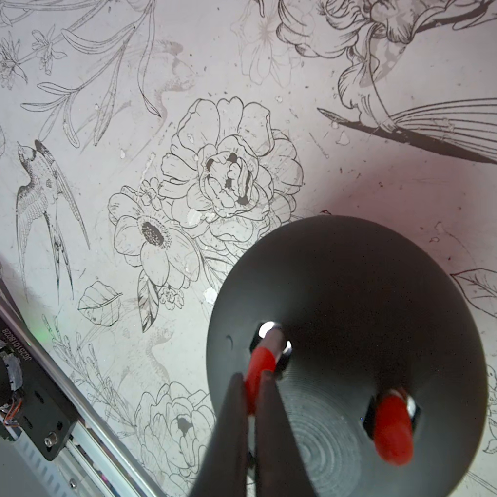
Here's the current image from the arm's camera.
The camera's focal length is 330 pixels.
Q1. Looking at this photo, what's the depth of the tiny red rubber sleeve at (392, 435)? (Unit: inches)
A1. The tiny red rubber sleeve at (392, 435) sits about 3.5in away.

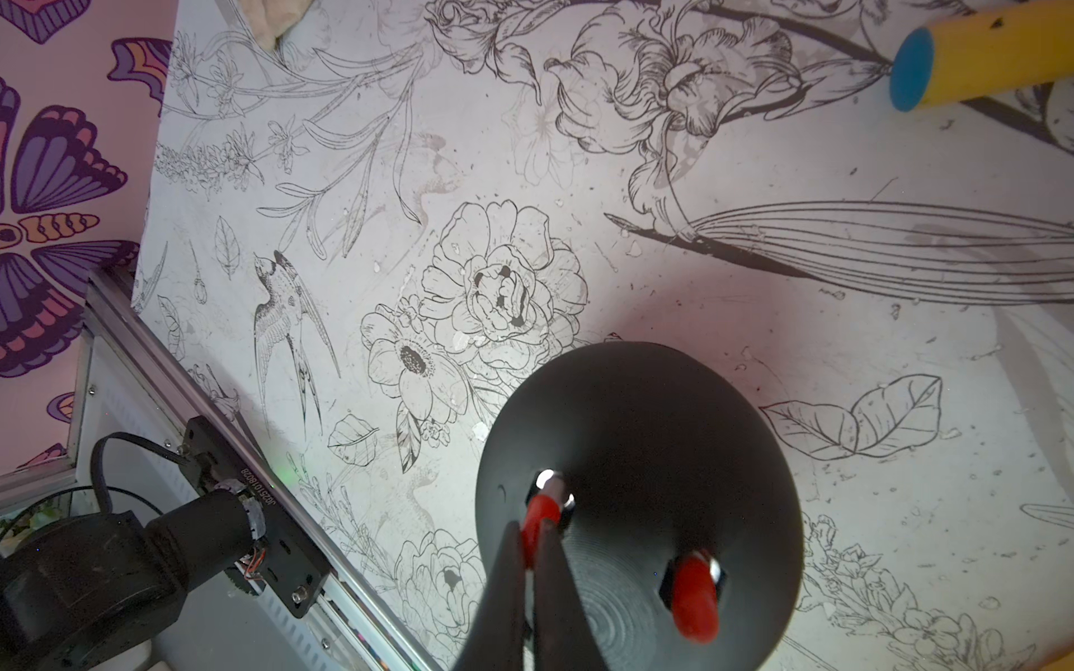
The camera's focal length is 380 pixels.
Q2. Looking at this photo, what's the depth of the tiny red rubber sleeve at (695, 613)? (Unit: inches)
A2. The tiny red rubber sleeve at (695, 613) sits about 3.4in away.

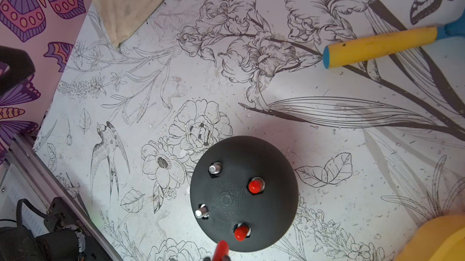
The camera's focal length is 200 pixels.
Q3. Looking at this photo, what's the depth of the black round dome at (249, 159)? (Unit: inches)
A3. The black round dome at (249, 159) sits about 7.3in away.

